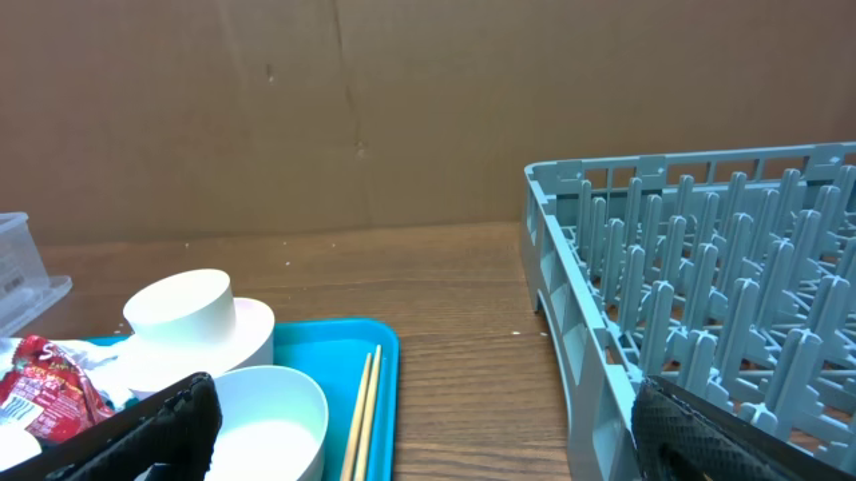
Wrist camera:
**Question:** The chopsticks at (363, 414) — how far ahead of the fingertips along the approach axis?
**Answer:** About 0.166 m.

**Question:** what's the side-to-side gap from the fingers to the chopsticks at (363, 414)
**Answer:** Left: 0.046 m.

